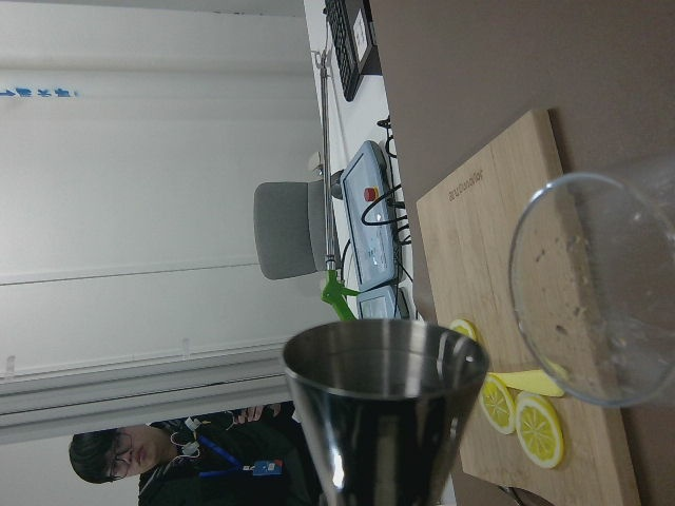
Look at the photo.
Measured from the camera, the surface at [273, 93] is 102.3in away.
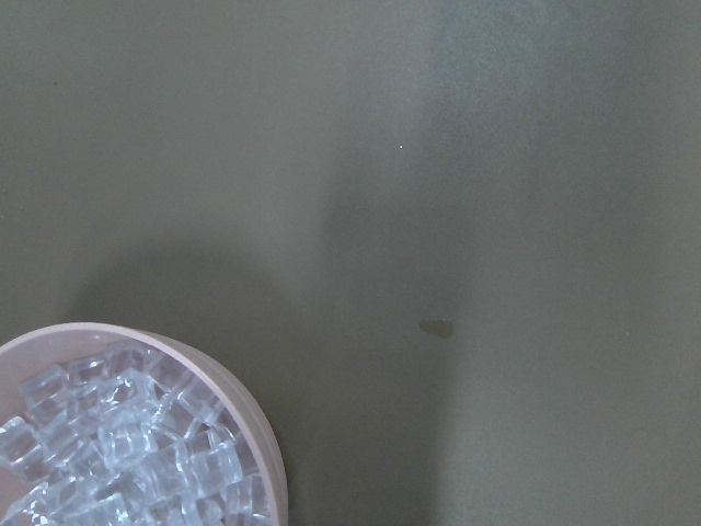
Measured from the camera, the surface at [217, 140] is 13.7in away.
